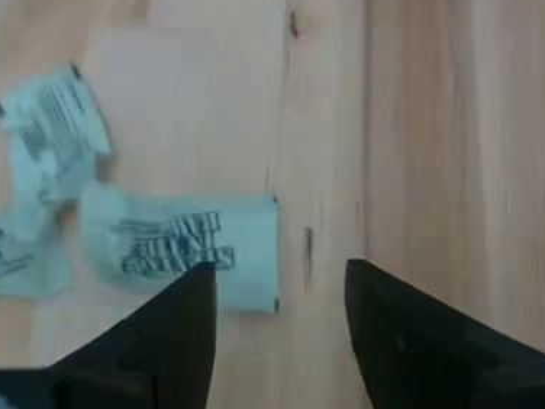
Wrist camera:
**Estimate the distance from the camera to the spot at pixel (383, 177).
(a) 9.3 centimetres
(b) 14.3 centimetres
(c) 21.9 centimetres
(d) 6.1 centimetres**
b

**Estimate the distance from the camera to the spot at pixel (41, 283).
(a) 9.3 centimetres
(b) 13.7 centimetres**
b

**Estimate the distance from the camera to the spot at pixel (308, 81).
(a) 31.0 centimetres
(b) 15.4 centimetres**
b

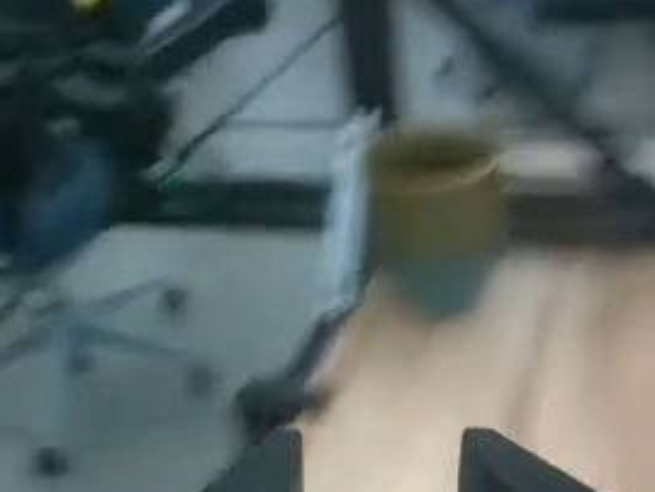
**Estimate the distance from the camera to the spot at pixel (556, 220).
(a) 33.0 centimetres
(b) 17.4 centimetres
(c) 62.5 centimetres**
c

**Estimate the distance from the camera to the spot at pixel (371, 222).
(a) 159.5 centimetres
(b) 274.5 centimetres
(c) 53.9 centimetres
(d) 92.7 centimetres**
c

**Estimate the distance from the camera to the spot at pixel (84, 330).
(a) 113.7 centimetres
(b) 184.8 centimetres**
b

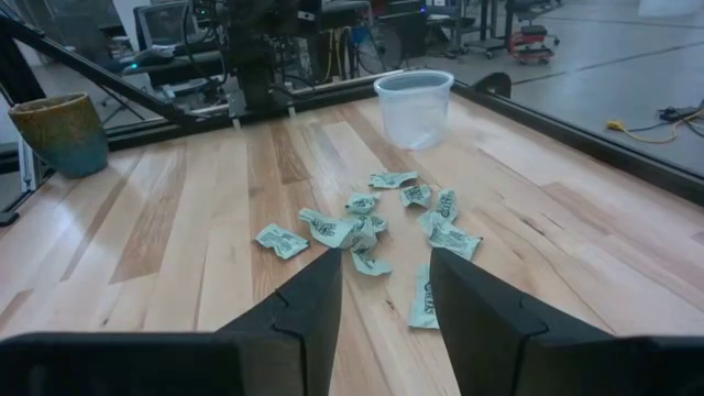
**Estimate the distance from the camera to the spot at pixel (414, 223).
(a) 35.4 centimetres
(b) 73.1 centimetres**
a

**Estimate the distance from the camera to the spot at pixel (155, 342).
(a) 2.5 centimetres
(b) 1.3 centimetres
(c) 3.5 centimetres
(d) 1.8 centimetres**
c

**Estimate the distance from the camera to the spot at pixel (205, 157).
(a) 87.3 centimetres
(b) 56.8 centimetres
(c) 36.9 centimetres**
b

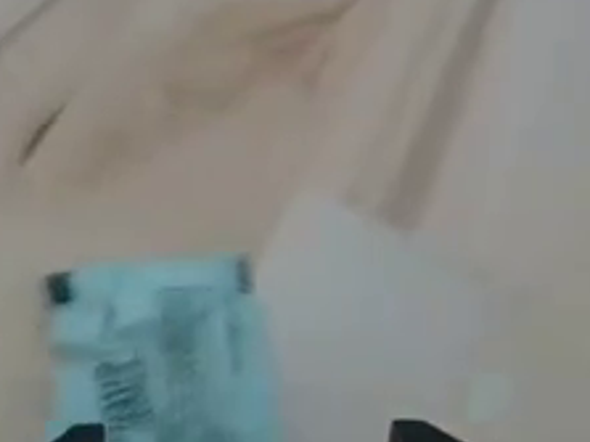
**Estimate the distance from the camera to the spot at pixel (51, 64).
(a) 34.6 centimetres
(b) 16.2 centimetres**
b

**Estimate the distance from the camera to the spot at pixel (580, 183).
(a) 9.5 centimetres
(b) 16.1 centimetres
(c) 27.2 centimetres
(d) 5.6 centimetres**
b

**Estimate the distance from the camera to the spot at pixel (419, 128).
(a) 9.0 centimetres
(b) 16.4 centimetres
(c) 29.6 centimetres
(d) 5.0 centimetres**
b

